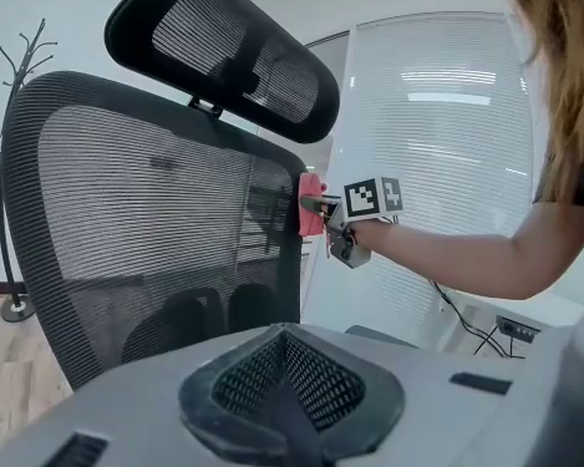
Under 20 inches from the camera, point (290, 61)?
yes

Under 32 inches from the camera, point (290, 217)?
yes

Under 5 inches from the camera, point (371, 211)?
no

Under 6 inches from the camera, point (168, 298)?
no

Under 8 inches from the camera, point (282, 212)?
no

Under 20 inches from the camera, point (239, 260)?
yes

